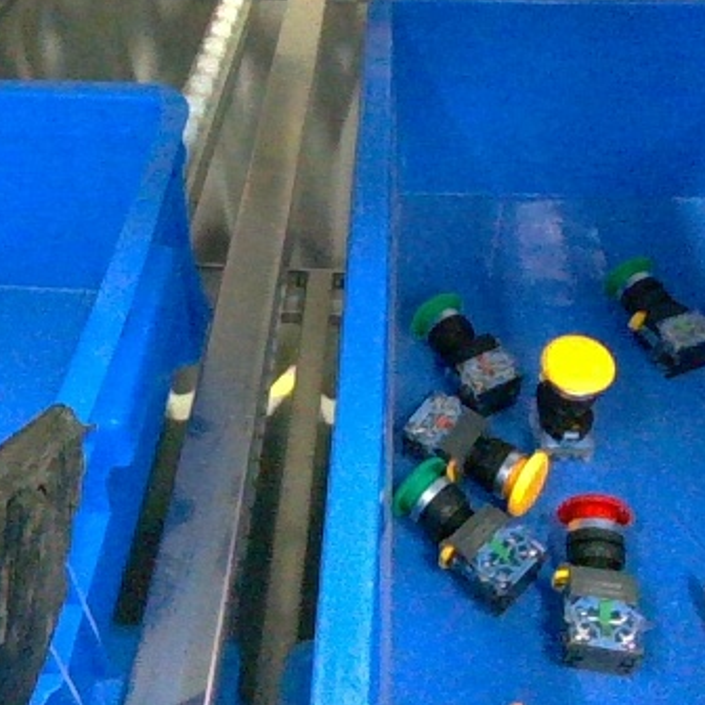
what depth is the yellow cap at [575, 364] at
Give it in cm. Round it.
Depth: 47 centimeters.
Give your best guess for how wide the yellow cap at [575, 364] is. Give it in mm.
I'd estimate 41 millimeters.
